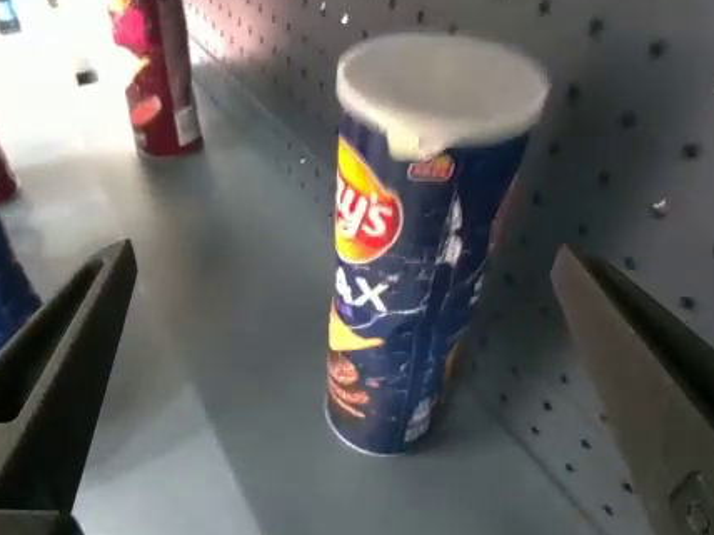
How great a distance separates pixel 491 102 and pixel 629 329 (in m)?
0.092

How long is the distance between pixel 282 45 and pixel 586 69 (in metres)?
0.271

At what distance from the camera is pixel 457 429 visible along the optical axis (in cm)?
29.7

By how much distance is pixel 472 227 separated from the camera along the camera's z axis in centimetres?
18.3

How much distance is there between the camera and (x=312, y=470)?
280mm

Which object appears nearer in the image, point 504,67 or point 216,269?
point 504,67

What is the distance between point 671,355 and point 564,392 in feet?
0.568

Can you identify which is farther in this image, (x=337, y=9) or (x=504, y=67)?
(x=337, y=9)

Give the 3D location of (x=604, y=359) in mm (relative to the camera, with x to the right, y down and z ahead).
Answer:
(46, 17, 105)

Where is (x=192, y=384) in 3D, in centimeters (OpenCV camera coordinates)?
(-9.7, 6.9, 31.6)

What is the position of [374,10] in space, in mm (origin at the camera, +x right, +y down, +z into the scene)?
(9, -138, 297)

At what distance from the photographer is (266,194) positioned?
0.442 m

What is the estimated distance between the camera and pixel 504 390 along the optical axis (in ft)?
0.956

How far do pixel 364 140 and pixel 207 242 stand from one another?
0.263 meters

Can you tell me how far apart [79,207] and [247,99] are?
0.590 ft

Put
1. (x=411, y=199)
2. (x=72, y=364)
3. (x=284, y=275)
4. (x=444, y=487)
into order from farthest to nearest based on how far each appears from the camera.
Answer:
1. (x=284, y=275)
2. (x=444, y=487)
3. (x=411, y=199)
4. (x=72, y=364)

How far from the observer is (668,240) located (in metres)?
0.192

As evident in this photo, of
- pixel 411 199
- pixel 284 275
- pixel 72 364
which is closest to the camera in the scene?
pixel 72 364

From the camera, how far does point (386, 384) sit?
0.239 metres

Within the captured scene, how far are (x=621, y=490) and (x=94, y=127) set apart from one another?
525mm

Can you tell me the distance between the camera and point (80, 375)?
89 mm

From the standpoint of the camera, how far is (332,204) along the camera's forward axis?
1.286ft
